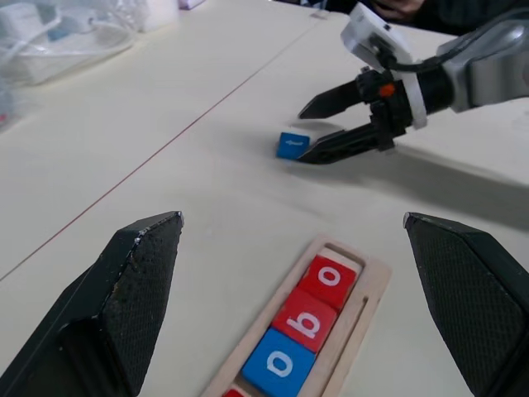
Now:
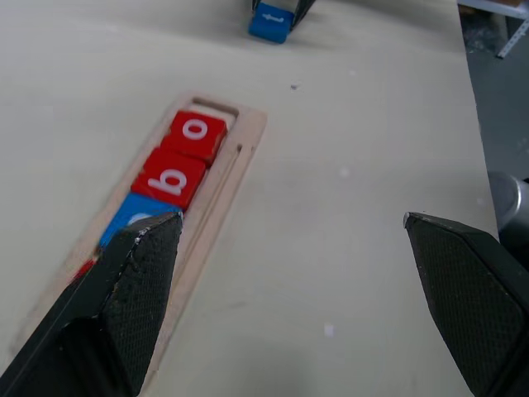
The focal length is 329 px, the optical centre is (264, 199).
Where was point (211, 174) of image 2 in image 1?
[339, 321]
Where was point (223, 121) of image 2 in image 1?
[354, 272]
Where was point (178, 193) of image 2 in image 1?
[312, 336]
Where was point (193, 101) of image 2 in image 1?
[325, 246]
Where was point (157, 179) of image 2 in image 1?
[295, 319]
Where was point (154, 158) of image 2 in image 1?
[293, 298]
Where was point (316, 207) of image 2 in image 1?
[439, 378]
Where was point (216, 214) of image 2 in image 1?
[342, 364]
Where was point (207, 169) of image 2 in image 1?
[337, 316]
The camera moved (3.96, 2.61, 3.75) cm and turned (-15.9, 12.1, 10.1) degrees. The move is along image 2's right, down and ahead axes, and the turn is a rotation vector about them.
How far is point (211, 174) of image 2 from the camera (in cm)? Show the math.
Match in image 1: (339, 321)
Lens distortion: small
With the camera's turn undone = (339, 321) rotated by (15.9, -12.1, -10.1) degrees = (277, 215)
Disparity in x = 277 − 211 = 66 px
Pixels from centre = 277 − 264 = 13 px
Depth = (focal length × move right − pixels from centre × move ahead) ÷ disparity = (329 × 3.96 − 13 × 3.75) ÷ 66 = (1302.84 − 48.75) ÷ 66 = 1254.09 ÷ 66 = 19.0 cm
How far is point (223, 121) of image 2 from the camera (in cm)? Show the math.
Match in image 1: (354, 272)
Lens distortion: small
With the camera's turn undone = (354, 272) rotated by (15.9, -12.1, -10.1) degrees = (284, 169)
Disparity in x = 284 − 223 = 61 px
Pixels from centre = 284 − 264 = 20 px
Depth = (focal length × move right − pixels from centre × move ahead) ÷ disparity = (329 × 3.96 − 20 × 3.75) ÷ 61 = (1302.84 − 75) ÷ 61 = 1227.84 ÷ 61 = 20.1 cm
